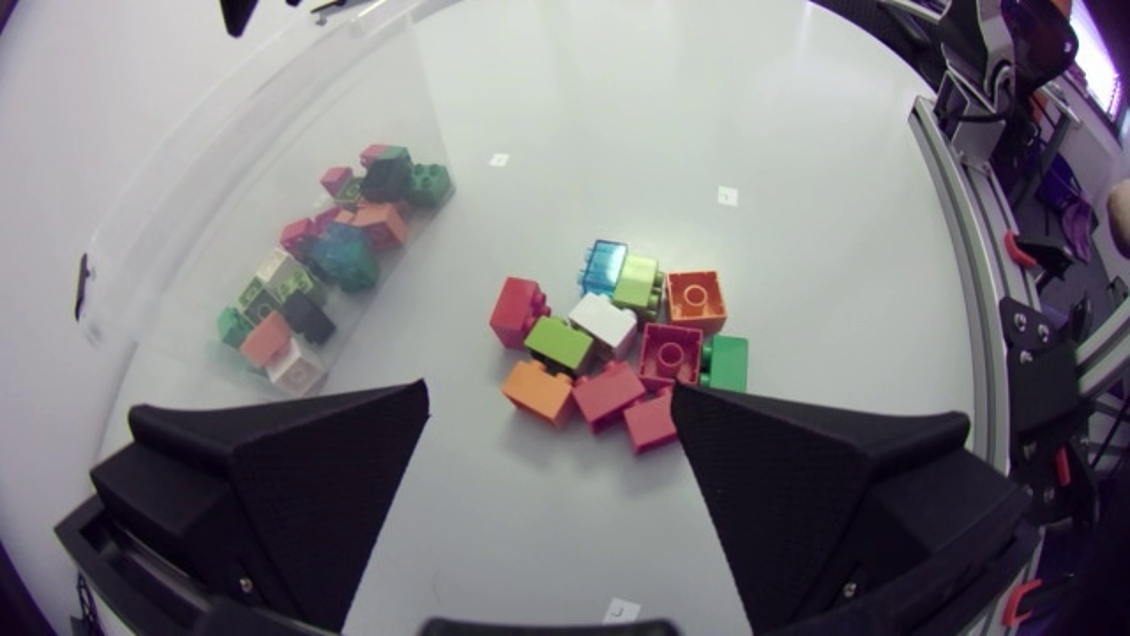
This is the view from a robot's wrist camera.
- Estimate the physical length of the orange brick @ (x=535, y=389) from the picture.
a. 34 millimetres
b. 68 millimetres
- a. 34 millimetres
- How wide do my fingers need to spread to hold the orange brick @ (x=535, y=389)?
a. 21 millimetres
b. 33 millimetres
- a. 21 millimetres
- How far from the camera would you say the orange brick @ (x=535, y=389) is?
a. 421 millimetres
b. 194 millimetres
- b. 194 millimetres
